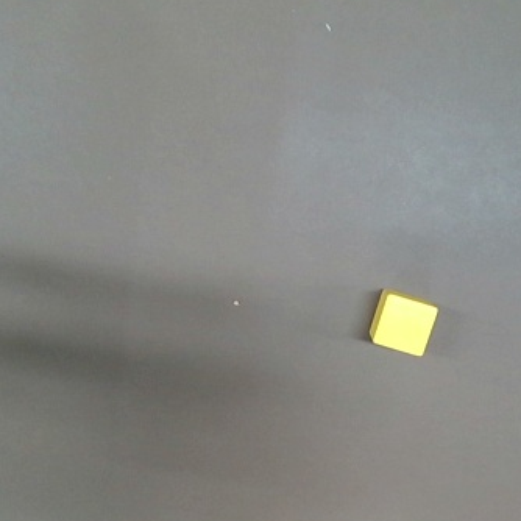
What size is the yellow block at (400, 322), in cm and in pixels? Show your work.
Actual span ≈ 5.5 cm
Edges: (374, 314), (431, 332)
Apparent span = √((431 − 374)² + (332 − 314)²) = 60 px
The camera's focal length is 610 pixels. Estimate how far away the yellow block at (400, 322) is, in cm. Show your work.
Distance = focal length × actual span ÷ apparent span = 610 × 5.5 ÷ 60 = 55.9 cm
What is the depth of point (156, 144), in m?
0.583
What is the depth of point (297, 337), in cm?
62.2
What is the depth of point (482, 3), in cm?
54.9
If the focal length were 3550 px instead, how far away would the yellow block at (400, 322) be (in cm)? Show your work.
Distance = focal length × actual span ÷ apparent span = 3550 × 5.5 ÷ 60 = 325.4 cm
